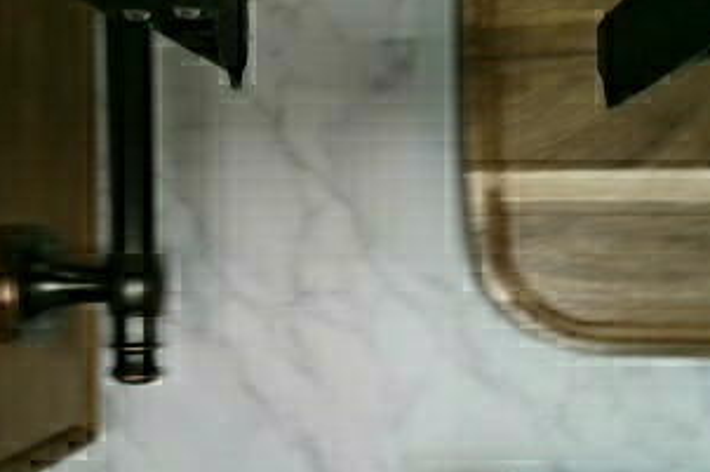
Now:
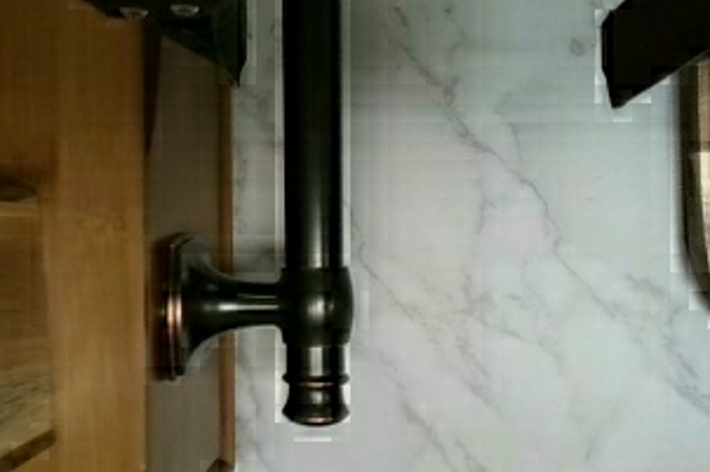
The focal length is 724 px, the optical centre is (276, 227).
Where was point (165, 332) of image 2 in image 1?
[1, 302]
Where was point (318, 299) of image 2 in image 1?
[133, 279]
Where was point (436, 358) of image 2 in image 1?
[268, 345]
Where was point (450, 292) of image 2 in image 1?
[280, 288]
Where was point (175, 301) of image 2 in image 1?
[10, 278]
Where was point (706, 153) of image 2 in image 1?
[476, 174]
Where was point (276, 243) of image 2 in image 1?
hidden
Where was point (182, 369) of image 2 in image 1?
[17, 335]
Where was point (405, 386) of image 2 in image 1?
[242, 370]
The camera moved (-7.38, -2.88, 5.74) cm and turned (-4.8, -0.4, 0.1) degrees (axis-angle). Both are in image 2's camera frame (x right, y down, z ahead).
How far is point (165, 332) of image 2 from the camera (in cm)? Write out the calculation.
In image 1: (1, 302)
Lens distortion: small
With the camera's turn undone = (1, 302) rotated by (4.8, 0.4, -0.1) degrees = (8, 241)
Shift in x = 8 − 165 = -157 px
Pixels from centre = 8 − 276 = -268 px
Depth = (focal length × move right − pixels from centre × move ahead) / shift = (724 × (-7.38) − (-268) × 5.74) / (-157) = (-5343.12 − (-1538.32)) / (-157) = -3804.8 / (-157) = 24.2 cm
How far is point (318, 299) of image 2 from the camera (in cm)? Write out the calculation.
In image 1: (133, 279)
Lens distortion: small
With the camera's turn undone = (133, 279) rotated by (4.8, 0.4, -0.1) degrees = (139, 218)
Shift in x = 139 − 318 = -179 px
Pixels from centre = 139 − 276 = -137 px
Depth = (focal length × move right − pixels from centre × move ahead) / shift = (724 × (-7.38) − (-137) × 5.74) / (-179) = (-5343.12 − (-786.38)) / (-179) = -4556.74 / (-179) = 25.5 cm
